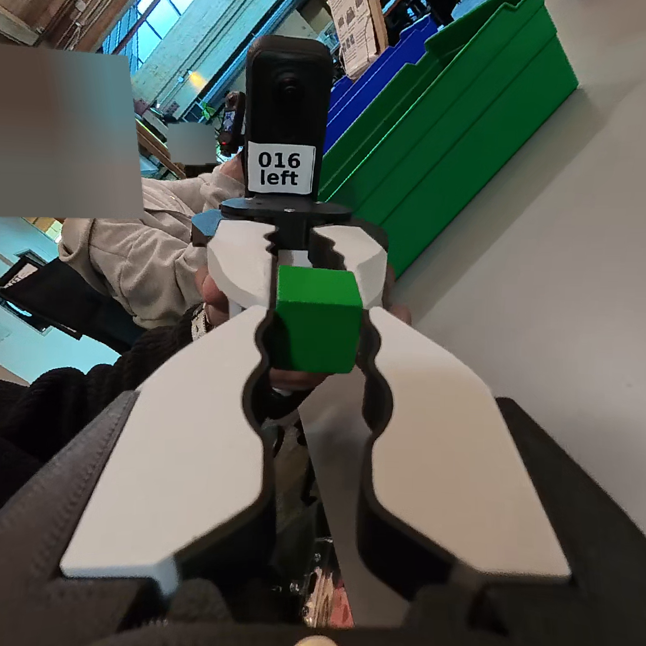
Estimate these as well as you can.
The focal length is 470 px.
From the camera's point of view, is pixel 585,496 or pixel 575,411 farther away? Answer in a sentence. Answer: It would be pixel 575,411.
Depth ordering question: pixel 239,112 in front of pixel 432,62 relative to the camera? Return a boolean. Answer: false
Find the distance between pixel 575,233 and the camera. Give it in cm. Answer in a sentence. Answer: The depth is 29.9 centimeters.
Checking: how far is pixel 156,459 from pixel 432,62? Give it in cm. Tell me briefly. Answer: approx 62.9 centimeters
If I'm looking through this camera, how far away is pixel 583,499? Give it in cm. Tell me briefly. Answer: About 7.4 centimeters.
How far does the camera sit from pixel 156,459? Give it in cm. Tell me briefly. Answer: Somewhere near 7.9 centimeters.
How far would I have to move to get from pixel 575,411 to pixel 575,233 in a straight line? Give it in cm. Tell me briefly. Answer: Looks like 13.5 centimeters.
